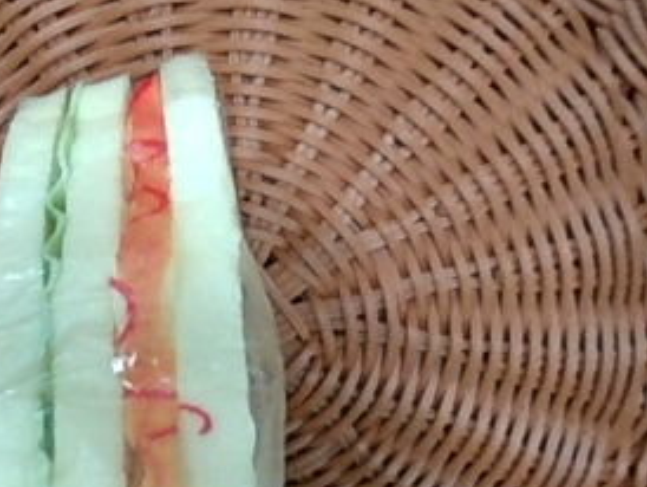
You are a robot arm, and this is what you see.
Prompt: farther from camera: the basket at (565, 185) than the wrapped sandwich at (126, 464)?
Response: Yes.

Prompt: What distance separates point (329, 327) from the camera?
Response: Point (329, 327) is at a depth of 23.0 cm.

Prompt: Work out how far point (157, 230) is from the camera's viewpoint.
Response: Point (157, 230) lies at roughly 16.5 cm from the camera.

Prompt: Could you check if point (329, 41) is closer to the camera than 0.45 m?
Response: Yes.

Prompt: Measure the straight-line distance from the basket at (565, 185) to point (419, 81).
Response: Between the basket at (565, 185) and point (419, 81), the distance is 4.3 cm.

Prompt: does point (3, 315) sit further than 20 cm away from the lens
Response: No.

